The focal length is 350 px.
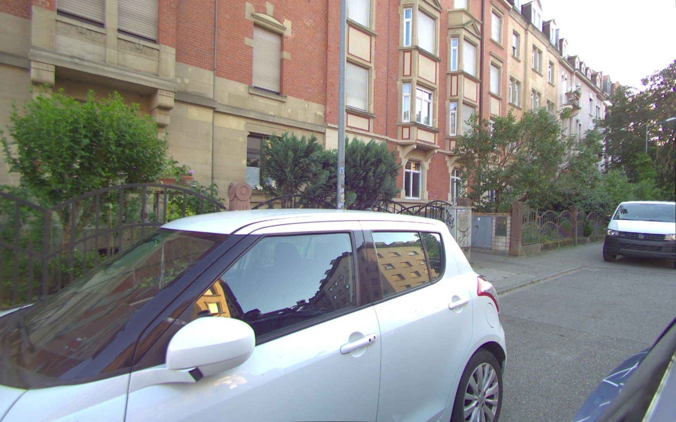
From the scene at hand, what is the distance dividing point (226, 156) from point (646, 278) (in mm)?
11494

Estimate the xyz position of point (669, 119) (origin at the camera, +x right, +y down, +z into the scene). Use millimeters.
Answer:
(26663, -6686, 27733)

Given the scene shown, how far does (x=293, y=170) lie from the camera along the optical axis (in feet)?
19.2

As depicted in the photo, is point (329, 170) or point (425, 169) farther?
point (425, 169)

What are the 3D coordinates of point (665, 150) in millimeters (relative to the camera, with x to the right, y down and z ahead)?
(27606, -4547, 29036)

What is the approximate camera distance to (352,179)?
21.7 feet

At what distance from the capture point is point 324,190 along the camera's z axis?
21.2 ft

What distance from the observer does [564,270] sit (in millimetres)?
8885

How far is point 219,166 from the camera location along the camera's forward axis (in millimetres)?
11049

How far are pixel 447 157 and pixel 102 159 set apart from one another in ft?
59.5

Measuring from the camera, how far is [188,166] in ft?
27.3

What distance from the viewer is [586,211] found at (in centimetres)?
1898

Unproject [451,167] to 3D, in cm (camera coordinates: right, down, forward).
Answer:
(676, -219, 1996)

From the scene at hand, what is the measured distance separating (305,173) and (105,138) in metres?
2.92

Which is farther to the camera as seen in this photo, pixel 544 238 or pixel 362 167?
pixel 544 238

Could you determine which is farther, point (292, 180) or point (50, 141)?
point (292, 180)

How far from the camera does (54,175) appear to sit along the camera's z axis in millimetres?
3730

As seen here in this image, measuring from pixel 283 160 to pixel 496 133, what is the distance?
9656mm

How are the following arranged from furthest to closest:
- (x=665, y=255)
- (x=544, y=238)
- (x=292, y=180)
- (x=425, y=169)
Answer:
(x=425, y=169) > (x=544, y=238) > (x=665, y=255) > (x=292, y=180)

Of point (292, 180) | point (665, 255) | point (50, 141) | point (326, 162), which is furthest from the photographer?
point (665, 255)

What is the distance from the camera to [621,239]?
10.6 m

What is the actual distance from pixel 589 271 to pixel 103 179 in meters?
10.7

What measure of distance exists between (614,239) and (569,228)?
23.7 feet
